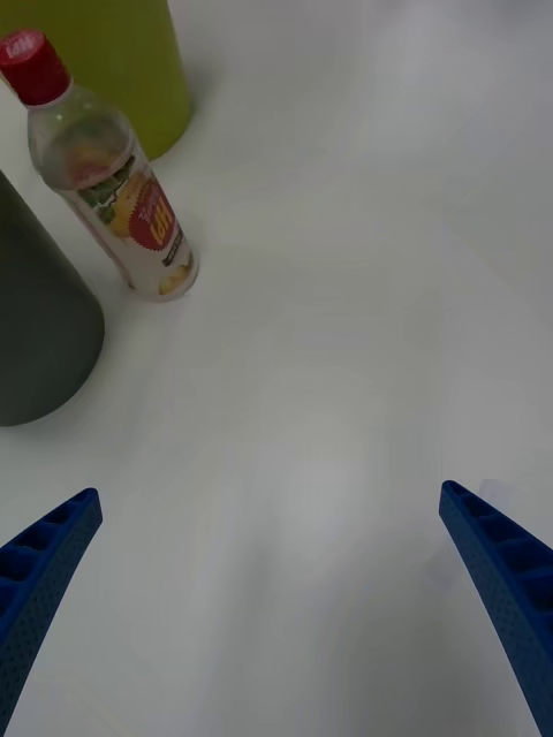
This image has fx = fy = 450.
is the surface at (53, 346) nearer to camera compared to the surface at (99, 116)
Yes or no?
no
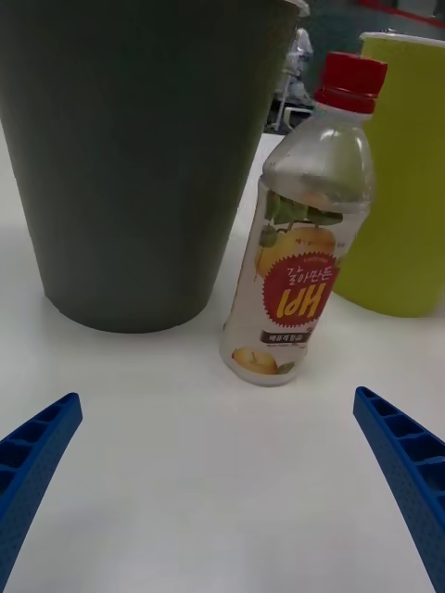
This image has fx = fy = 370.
is the surface at (345, 321) nearer to camera compared to the surface at (158, 135)
Yes or no?
no
